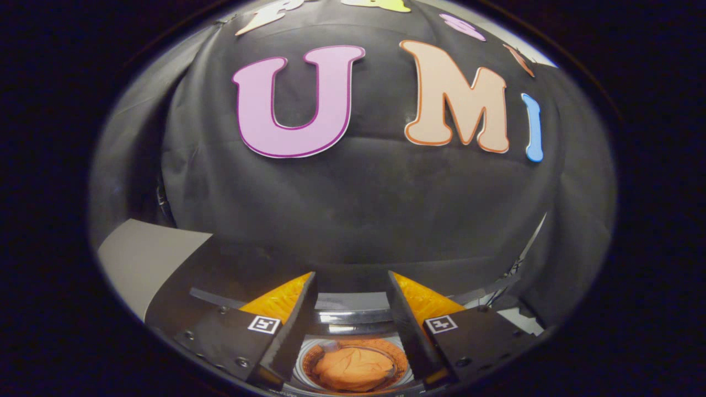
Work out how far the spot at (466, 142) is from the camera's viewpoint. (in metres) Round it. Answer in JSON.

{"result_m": 0.36}

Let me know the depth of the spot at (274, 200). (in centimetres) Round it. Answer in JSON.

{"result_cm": 40}

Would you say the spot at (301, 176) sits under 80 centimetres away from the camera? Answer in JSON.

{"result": true}

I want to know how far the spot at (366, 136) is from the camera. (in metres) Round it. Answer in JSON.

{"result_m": 0.34}

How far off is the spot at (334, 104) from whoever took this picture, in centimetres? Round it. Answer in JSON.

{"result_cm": 30}

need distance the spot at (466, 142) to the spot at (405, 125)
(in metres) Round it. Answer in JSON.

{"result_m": 0.17}

